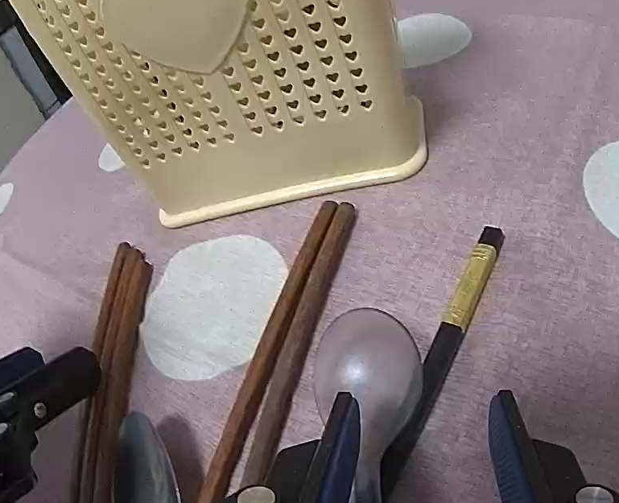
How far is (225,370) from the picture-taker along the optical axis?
0.561 ft

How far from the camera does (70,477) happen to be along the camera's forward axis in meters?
0.167

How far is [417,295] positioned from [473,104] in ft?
0.366

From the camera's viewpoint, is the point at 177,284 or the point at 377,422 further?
the point at 177,284

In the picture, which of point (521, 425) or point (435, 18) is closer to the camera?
point (521, 425)

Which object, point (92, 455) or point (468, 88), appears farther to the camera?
point (468, 88)

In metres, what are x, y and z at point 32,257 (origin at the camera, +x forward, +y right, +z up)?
(0.285, -0.182, -0.001)

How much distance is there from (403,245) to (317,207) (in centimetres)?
4.6

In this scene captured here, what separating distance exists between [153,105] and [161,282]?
0.076m

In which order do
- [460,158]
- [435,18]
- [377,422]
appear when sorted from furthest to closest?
[435,18] > [460,158] > [377,422]

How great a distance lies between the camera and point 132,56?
0.554 feet

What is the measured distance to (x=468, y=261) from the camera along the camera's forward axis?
0.531 feet

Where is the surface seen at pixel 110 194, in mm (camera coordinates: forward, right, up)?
(289, -125, 36)

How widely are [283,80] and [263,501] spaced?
142 millimetres

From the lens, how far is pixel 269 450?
0.467 feet

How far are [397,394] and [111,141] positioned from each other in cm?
16.0

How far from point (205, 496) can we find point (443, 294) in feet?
0.330

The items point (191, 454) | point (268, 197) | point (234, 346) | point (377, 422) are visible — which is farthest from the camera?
point (268, 197)

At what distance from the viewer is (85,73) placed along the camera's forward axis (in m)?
0.175

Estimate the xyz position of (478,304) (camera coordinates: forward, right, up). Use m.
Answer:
(0.151, 0.054, -0.017)

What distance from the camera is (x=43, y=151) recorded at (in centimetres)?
40.8

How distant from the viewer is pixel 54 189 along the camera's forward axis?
13.24 inches

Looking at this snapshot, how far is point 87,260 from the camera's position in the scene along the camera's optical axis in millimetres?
254
